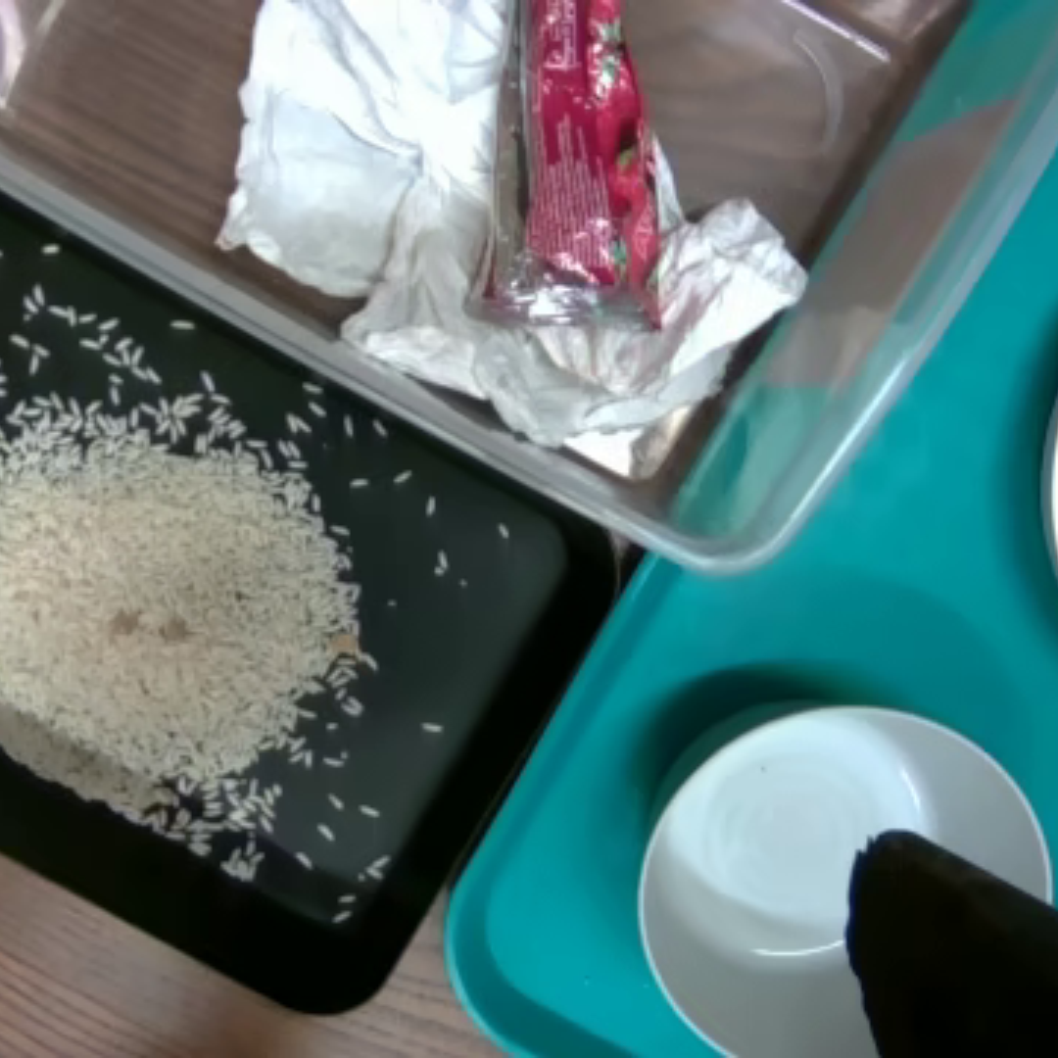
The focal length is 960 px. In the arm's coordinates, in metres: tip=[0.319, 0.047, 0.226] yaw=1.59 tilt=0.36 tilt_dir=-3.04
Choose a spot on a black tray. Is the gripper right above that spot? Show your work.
Black tray: pixel (315, 965)
Going straight down, the gripper lands at: (420, 568)
Gap right in the picture ≈ -0.034 m
Gap up in the picture ≈ -0.137 m
Picture right, in the arm's axes = (cos(yaw), sin(yaw)) = (cos(1.59), sin(1.59)) = (-0.019, 1.000)
Picture up, in the arm's axes = (-sin(yaw), cos(yaw)) = (-1.000, -0.019)
Move = gap right · picture right + gap up · picture up = -0.034 · (-0.019, 1.000) + (-0.137) · (-1.000, -0.019) = (0.138, -0.031) m
Target = tip + move = (0.319, 0.047) + (0.138, -0.031) = (0.457, 0.016) m
Length of the move = √(0.138² + (-0.031)²) = 0.141 m
Lined up (within 0.02 m)? 0.141 ≥ 0.02, so no
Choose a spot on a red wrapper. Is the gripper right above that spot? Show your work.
Red wrapper: pixel (568, 263)
Going straight down, the gripper lands at: (420, 568)
Gap right in the picture ≈ 0.040 m
Gap up in the picture ≈ 0.091 m
Picture right, in the arm's axes = (cos(yaw), sin(yaw)) = (cos(1.59), sin(1.59)) = (-0.019, 1.000)
Picture up, in the arm's axes = (-sin(yaw), cos(yaw)) = (-1.000, -0.019)
Move = gap right · picture right + gap up · picture up = 0.040 · (-0.019, 1.000) + 0.091 · (-1.000, -0.019) = (-0.092, 0.038) m
Target = tip + move = (0.319, 0.047) + (-0.092, 0.038) = (0.227, 0.085) m
Length of the move = √((-0.092)² + 0.038²) = 0.100 m
Lined up (within 0.02 m)? 0.100 ≥ 0.02, so no
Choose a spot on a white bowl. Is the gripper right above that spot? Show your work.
White bowl: pixel (844, 774)
Going straight down, the gripper lands at: (420, 568)
Gap right in the picture ≈ 0.146 m
Gap up in the picture ≈ -0.068 m
Picture right, in the arm's axes = (cos(yaw), sin(yaw)) = (cos(1.59), sin(1.59)) = (-0.019, 1.000)
Picture up, in the arm's axes = (-sin(yaw), cos(yaw)) = (-1.000, -0.019)
Move = gap right · picture right + gap up · picture up = 0.146 · (-0.019, 1.000) + (-0.068) · (-1.000, -0.019) = (0.065, 0.147) m
Target = tip + move = (0.319, 0.047) + (0.065, 0.147) = (0.384, 0.194) m
Length of the move = √(0.065² + 0.147²) = 0.161 m
Lined up (within 0.02 m)? 0.161 ≥ 0.02, so no
